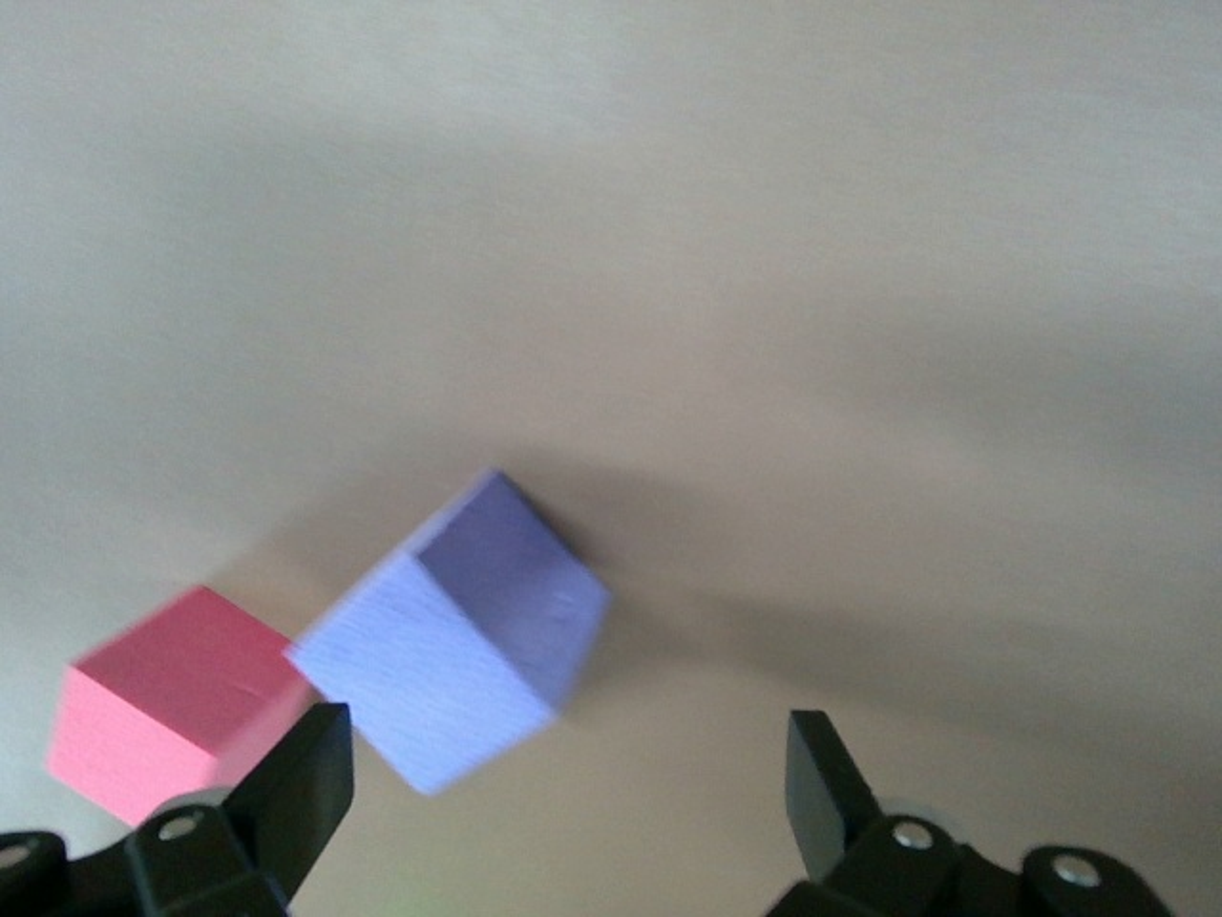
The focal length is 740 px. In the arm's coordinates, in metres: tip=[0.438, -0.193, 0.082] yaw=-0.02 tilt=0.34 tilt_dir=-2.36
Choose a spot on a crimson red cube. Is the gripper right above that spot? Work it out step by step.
Crimson red cube: pixel (174, 707)
Going straight down, the gripper lands at: (649, 568)
Error right in the image ≈ -0.161 m
Error up in the image ≈ -0.049 m
Image right, in the arm's axes = (cos(yaw), sin(yaw)) = (cos(-0.02), sin(-0.02)) = (1.000, -0.020)
Image up, in the arm's axes = (-sin(yaw), cos(yaw)) = (0.020, 1.000)
Move = error right × image right + error up × image up = -0.161 × (1.000, -0.020) + (-0.049) × (0.020, 1.000) = (-0.162, -0.046) m
Goal = tip + move = (0.438, -0.193) + (-0.162, -0.046) = (0.276, -0.239) m
Length of the move = √((-0.162)² + (-0.046)²) = 0.168 m
Lined up (within 0.02 m)? 0.168 ≥ 0.02, so no
